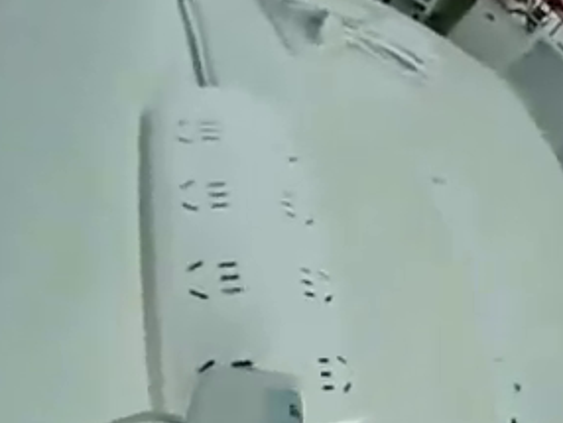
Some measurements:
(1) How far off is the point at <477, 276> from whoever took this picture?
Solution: Measured from the camera, the point at <477, 276> is 33.1 centimeters away.
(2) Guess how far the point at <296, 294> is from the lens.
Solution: From where the picture was taken, the point at <296, 294> is about 18.9 centimeters away.
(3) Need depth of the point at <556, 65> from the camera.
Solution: The range from the camera to the point at <556, 65> is 118.2 centimeters.
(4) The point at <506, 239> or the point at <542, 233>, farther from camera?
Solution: In this photo, of the point at <506, 239> and the point at <542, 233>, the more distant one is the point at <542, 233>.
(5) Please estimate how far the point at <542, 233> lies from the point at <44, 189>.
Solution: The vector from the point at <542, 233> to the point at <44, 189> has a length of 55.5 centimeters.
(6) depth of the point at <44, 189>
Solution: In camera coordinates, the point at <44, 189> has a depth of 19.0 centimeters.
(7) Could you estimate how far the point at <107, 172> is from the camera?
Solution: In camera coordinates, the point at <107, 172> has a depth of 21.4 centimeters.
